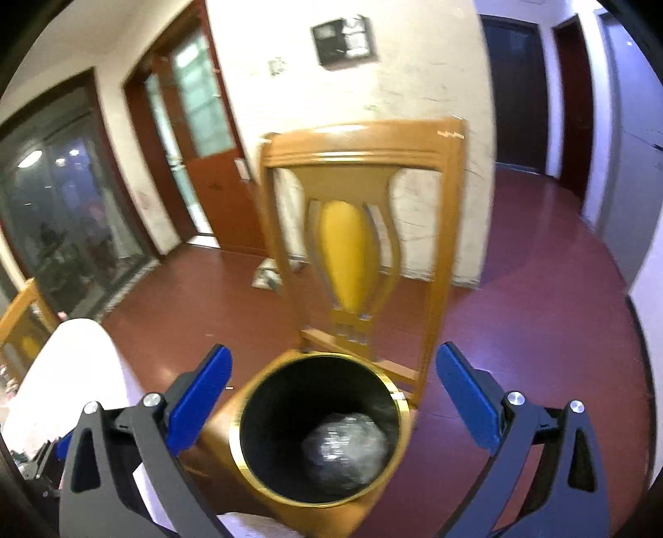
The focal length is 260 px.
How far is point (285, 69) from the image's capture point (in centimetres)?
93.6

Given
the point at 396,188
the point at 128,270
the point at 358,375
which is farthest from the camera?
the point at 128,270

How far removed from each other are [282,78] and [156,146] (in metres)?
2.003

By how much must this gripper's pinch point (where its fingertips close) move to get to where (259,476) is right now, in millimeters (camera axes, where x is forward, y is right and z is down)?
(117, -102, 235)

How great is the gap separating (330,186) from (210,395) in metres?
0.380

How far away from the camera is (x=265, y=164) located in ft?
1.538

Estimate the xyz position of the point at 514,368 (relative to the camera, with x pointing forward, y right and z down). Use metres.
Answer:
(0.857, 0.791, 0.421)

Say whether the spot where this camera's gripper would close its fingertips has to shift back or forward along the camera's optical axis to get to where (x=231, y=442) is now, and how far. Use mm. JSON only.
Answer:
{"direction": "forward", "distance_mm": 146}

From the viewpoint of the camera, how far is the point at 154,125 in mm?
1872

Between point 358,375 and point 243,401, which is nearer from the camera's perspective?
point 243,401

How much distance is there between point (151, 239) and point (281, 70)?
2.312 metres

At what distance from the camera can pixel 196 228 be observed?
273.3cm

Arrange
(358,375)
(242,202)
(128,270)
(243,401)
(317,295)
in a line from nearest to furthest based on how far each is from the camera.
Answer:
(243,401) → (358,375) → (317,295) → (242,202) → (128,270)

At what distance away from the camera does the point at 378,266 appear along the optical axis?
1.440ft

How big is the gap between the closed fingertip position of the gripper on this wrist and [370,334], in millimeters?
423

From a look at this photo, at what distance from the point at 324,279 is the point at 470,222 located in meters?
0.892

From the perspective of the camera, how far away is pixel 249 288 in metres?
1.696

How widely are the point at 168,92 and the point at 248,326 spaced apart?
2012 mm

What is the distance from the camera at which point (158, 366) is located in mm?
1257

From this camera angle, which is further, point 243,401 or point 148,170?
point 148,170

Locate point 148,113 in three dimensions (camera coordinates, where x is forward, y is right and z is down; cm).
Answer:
(175.5, -200.5, -173.2)

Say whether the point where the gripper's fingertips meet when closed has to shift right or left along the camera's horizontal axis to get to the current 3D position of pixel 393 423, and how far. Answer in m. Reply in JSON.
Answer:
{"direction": "right", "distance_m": 0.086}

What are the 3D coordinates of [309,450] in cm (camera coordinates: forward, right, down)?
(39.8, -4.9, 33.9)

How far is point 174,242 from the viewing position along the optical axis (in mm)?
2551

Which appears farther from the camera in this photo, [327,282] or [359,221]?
[327,282]

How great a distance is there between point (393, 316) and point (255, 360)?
2.453ft

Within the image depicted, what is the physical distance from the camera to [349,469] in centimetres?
34.7
